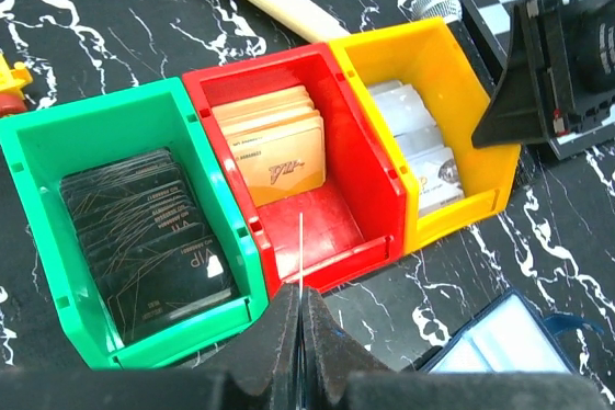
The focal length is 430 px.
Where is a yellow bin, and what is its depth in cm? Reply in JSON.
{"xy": [419, 53], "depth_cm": 40.4}
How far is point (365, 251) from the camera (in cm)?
33.2
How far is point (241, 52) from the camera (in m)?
0.412
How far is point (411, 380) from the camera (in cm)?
3.6
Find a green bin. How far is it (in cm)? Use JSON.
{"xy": [48, 144], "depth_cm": 28.6}
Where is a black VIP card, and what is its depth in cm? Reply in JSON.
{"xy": [185, 281], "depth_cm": 29.9}
